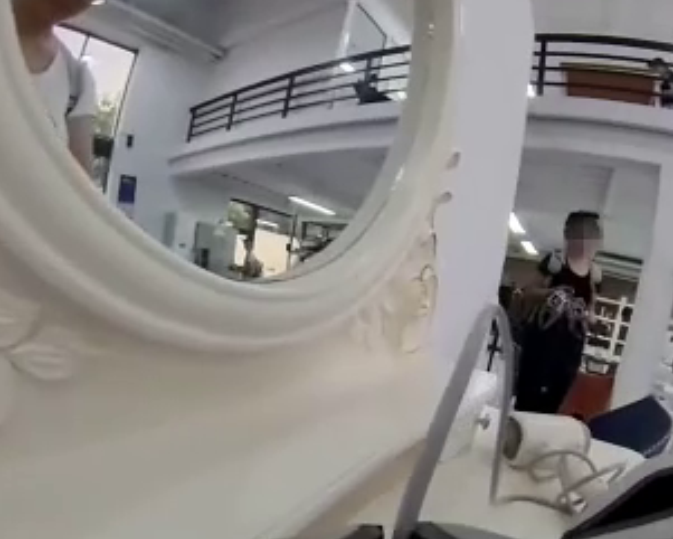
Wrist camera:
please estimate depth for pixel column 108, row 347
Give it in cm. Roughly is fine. 17 centimetres
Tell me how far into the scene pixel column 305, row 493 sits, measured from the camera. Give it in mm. 151 millimetres
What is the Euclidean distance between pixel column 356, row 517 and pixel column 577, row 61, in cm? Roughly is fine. 431 centimetres
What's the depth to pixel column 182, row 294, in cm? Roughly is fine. 20 centimetres
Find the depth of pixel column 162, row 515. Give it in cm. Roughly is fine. 12 centimetres
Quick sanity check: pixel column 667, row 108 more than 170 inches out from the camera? nope
